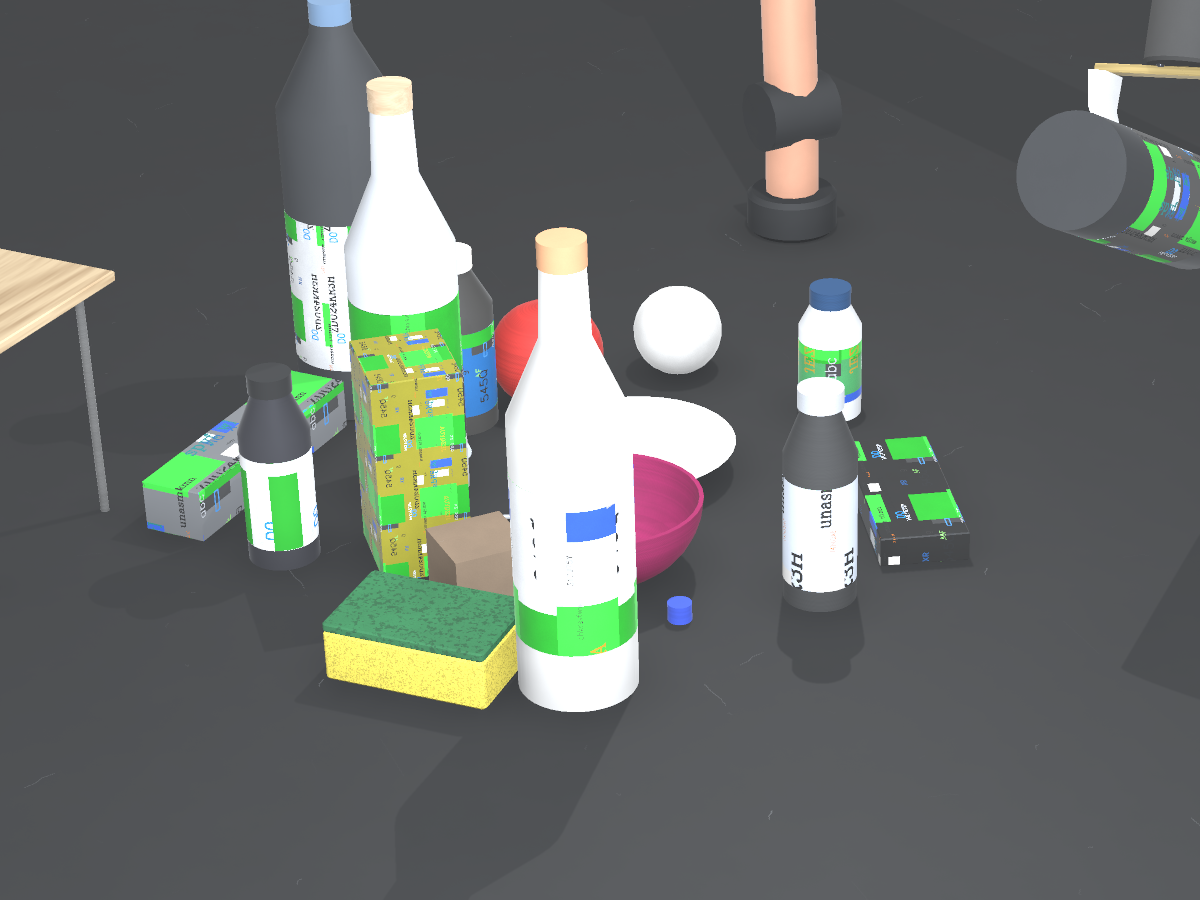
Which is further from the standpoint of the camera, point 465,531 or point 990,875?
point 465,531

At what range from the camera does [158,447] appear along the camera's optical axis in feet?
6.950

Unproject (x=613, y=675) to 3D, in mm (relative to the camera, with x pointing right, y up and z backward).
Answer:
(8, -139, -1781)

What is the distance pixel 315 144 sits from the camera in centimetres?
205.0

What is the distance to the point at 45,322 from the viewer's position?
1898 millimetres

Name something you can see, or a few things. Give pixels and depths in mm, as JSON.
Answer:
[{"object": "cap", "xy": [679, 610], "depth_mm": 1867}, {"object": "box", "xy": [408, 444], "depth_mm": 1890}]

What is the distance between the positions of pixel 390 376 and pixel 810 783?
39.3 centimetres

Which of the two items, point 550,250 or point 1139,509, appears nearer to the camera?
point 550,250

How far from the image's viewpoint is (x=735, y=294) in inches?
91.57

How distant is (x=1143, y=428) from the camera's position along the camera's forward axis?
209.7 centimetres

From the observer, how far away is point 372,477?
1912 millimetres

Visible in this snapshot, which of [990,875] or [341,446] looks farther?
[341,446]

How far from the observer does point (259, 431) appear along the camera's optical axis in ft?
6.260

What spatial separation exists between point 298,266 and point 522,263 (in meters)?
0.325

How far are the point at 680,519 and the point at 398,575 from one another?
0.206m

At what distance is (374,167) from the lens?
1.933 meters

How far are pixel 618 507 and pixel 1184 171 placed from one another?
444mm

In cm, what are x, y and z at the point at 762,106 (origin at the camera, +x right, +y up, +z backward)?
(13.3, 28.1, -237.3)
